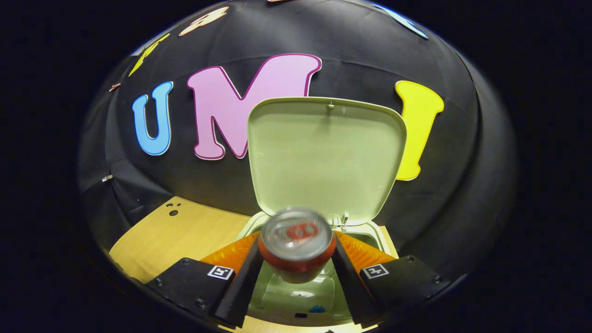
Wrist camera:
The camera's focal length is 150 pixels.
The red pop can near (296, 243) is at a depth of 80 mm.
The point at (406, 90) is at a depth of 203 mm.
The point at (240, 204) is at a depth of 493 mm.
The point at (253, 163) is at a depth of 191 mm.
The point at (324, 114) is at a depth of 147 mm.
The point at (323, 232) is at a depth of 85 mm.
